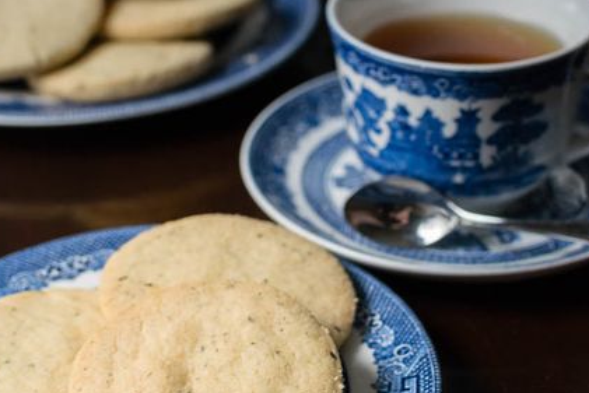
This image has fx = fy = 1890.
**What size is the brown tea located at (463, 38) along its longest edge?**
70 millimeters

